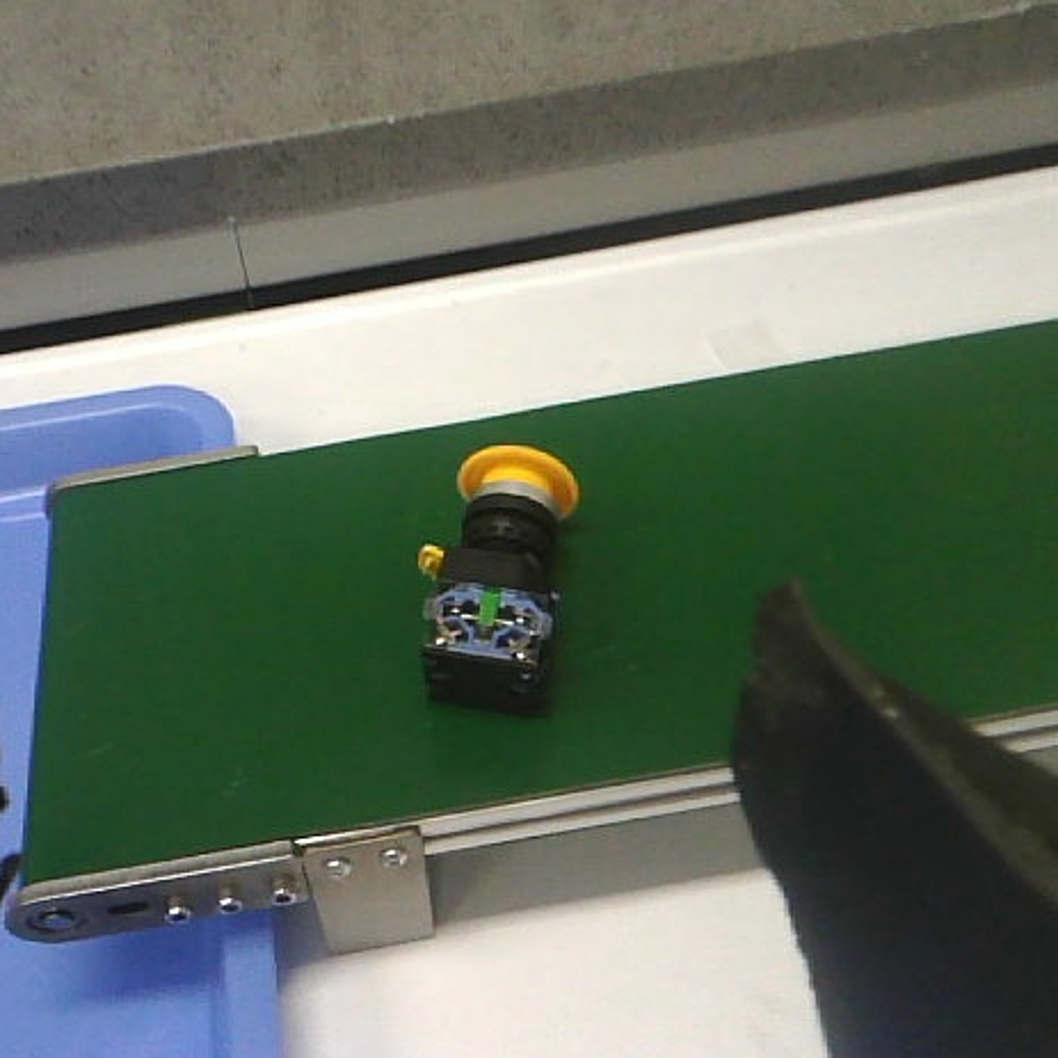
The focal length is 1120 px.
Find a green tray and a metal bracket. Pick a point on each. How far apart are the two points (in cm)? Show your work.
Green tray: pixel (234, 707), depth ≈ 34.1 cm
Metal bracket: pixel (366, 878), depth ≈ 32.2 cm
Difference in the image plane ≈ 6.0 cm
Depth difference = 34.1 - 32.2 = 1.9 cm
Distance = sqrt(difference in the image plane^2 + depth difference^2) = sqrt(6.0^2 + 1.9^2) = 6.3 cm
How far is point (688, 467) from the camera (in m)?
0.39
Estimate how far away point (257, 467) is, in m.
0.41
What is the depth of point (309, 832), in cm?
30.9
